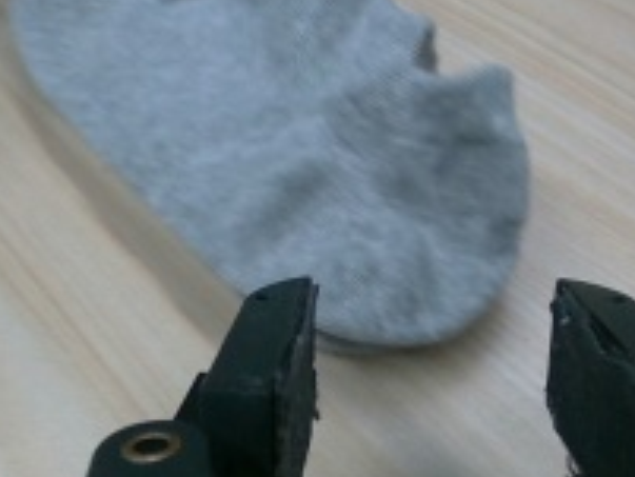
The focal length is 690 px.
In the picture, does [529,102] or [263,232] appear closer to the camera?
[263,232]

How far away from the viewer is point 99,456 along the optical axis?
68 millimetres

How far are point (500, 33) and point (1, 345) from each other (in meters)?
0.15

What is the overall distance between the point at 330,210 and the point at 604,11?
4.37 inches

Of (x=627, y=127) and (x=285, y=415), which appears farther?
(x=627, y=127)

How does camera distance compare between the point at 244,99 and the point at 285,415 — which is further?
the point at 244,99

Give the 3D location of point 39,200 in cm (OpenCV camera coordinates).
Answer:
(-6.9, -0.9, 17.9)

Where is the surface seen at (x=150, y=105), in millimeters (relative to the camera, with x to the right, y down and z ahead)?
(-40, -32, 174)

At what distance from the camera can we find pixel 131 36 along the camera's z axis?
7.50 inches

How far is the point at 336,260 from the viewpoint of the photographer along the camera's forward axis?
0.464ft

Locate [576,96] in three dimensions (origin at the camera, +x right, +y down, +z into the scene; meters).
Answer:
(0.069, -0.038, 0.180)

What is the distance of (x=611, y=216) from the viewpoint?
6.15 inches

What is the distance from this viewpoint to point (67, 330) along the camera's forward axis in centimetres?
15.6

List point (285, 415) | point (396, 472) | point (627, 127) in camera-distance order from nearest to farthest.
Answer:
point (285, 415) → point (396, 472) → point (627, 127)

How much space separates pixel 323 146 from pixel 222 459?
0.313 feet

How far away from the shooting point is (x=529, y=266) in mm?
151

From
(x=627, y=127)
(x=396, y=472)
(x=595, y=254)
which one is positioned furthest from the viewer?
(x=627, y=127)

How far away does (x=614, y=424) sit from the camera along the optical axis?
0.237ft

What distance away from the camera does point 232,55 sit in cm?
18.0

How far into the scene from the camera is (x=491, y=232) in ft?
0.47

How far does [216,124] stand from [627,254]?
0.10 metres

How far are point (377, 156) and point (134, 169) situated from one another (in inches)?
2.19
